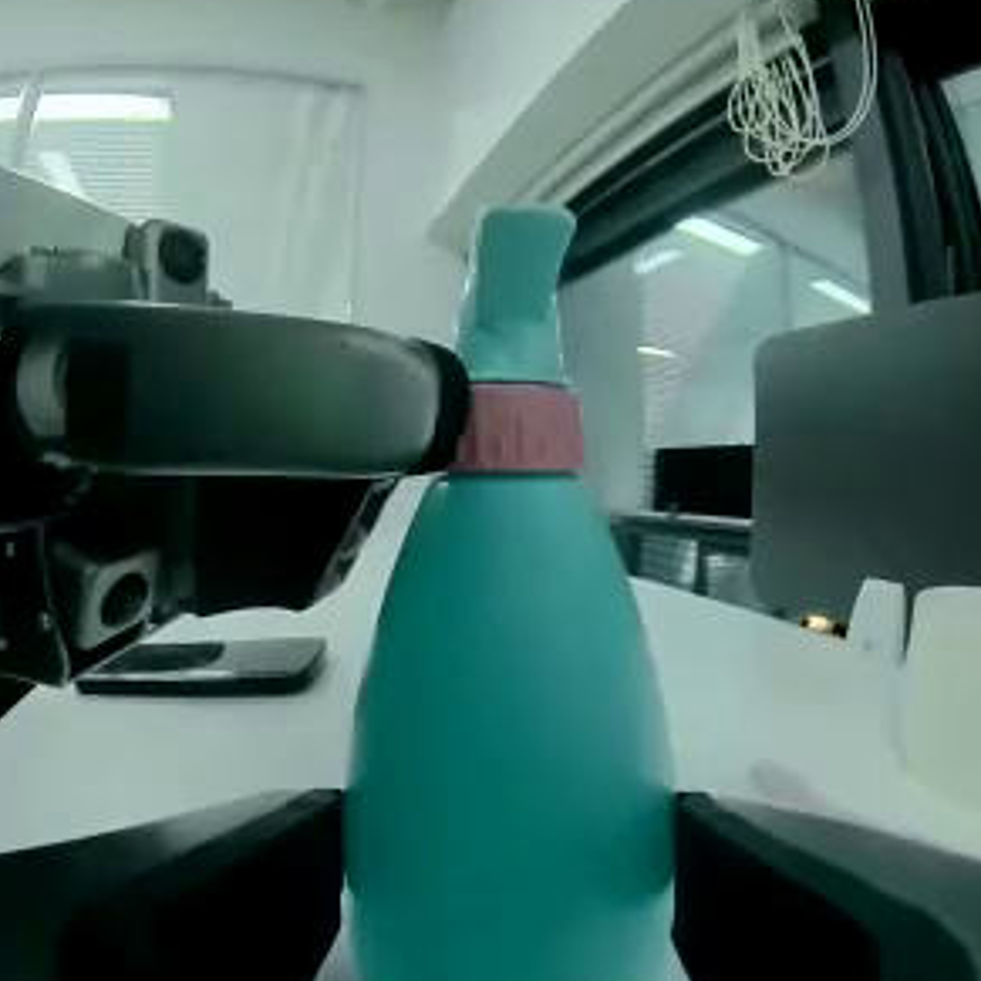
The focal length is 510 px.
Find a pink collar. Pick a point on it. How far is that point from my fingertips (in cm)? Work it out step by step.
Where the fingertips would meet: at (475, 786), depth ~ 10.7 cm
Pink collar: at (514, 429), depth ~ 8.1 cm
Forward = object depth - fingertip depth = 8.1 - 10.7 = -2.6 cm
Right of the fingertips ~ 0.8 cm
Down from the fingertips ~ -7.2 cm
Total distance = sqrt(forward**2 + right**2 + down**2) = sqrt((-2.6)**2 + 0.8**2 + (-7.2)**2) = 7.7 cm
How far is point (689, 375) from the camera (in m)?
1.60
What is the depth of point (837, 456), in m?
0.35
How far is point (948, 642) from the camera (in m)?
0.16
